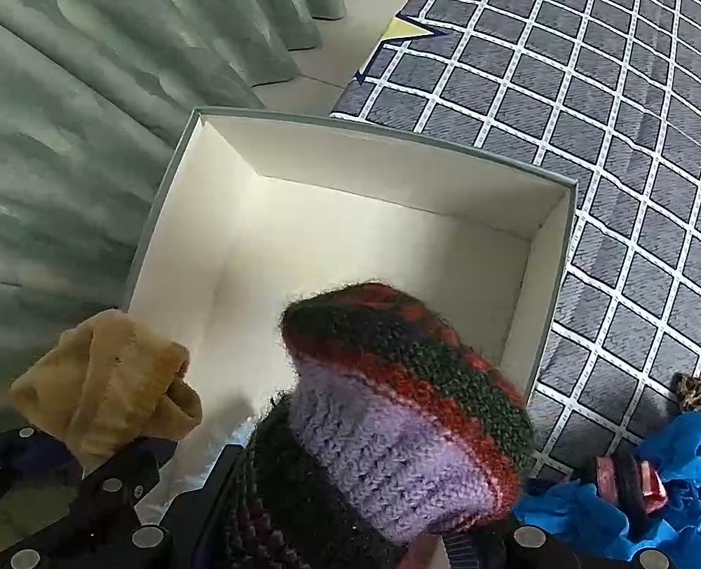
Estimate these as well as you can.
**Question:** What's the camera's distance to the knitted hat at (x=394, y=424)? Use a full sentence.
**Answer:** The knitted hat at (x=394, y=424) has a depth from the camera of 0.066 m.

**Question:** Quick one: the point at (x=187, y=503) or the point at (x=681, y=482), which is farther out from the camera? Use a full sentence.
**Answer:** As for the point at (x=681, y=482) and the point at (x=187, y=503), the farther away is the point at (x=681, y=482).

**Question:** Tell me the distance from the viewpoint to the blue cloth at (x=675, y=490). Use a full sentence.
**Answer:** Looking through the camera, the blue cloth at (x=675, y=490) is about 0.175 m away.

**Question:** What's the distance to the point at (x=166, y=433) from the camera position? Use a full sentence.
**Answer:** In camera coordinates, the point at (x=166, y=433) has a depth of 0.141 m.

